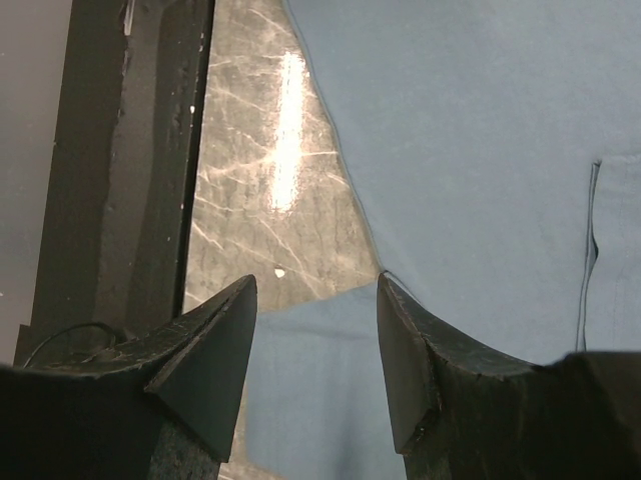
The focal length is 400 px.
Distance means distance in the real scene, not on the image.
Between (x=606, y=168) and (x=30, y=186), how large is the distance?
1.457ft

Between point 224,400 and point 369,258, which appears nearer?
point 224,400

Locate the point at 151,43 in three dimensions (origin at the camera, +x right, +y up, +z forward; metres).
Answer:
(-0.145, 0.160, 0.321)

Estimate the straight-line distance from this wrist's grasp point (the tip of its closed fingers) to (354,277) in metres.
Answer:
0.142

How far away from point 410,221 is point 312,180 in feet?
0.258

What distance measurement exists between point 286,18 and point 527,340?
1.001 ft

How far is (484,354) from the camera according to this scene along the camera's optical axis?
7.8 centimetres

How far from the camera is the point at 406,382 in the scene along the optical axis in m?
0.089

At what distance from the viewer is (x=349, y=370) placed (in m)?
0.281

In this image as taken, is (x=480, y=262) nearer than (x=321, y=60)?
Yes

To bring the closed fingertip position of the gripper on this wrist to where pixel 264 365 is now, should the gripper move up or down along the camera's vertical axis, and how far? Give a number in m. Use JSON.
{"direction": "down", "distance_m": 0.075}

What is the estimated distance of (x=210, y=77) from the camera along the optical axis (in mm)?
317

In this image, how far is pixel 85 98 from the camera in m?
0.321

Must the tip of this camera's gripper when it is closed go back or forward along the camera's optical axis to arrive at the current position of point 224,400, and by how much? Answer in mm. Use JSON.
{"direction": "back", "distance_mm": 43}

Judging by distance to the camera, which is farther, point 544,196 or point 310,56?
point 310,56

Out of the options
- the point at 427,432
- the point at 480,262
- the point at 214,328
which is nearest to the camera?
the point at 427,432

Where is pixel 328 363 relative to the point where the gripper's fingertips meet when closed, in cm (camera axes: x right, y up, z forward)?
(0.5, -7.2, 13.4)

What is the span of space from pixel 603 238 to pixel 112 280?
36.3 centimetres

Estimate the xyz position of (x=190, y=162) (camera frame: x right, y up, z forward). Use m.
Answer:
(-0.108, 0.060, 0.310)

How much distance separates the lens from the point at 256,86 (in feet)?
1.024

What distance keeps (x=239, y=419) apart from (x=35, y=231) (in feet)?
0.729

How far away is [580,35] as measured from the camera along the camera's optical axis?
289mm

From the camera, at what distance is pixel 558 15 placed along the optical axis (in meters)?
0.293

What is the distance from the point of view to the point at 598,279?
0.271 meters

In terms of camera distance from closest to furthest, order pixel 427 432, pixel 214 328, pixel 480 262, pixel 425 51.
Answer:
pixel 427 432 → pixel 214 328 → pixel 480 262 → pixel 425 51

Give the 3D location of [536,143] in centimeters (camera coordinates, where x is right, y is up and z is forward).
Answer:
(15.1, 6.9, 28.5)

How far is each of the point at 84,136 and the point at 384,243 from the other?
0.256 meters
